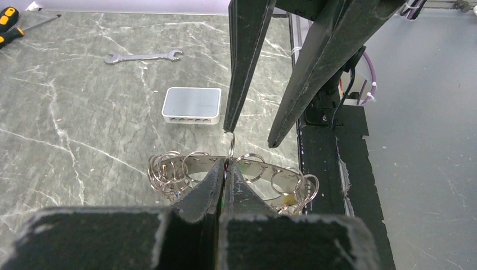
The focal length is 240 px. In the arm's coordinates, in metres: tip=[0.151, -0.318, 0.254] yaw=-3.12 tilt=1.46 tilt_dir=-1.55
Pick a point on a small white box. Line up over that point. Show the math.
Small white box: at (191, 107)
Where the gripper would land: (238, 238)
Error right in the picture ≈ -0.086 m
Error up in the picture ≈ 0.220 m
Picture right, in the arm's axes = (cos(yaw), sin(yaw)) = (cos(-3.12), sin(-3.12)) = (-1.000, -0.022)
Picture up, in the arm's axes = (-sin(yaw), cos(yaw)) = (0.022, -1.000)
Move = error right * picture right + error up * picture up = -0.086 * (-1.000, -0.022) + 0.220 * (0.022, -1.000) = (0.091, -0.218) m
Target = tip + move = (0.151, -0.318) + (0.091, -0.218) = (0.242, -0.536) m
Length of the move = sqrt(0.091^2 + (-0.218)^2) = 0.236 m
Lined up already (within 0.02 m)? 0.236 >= 0.02, so no
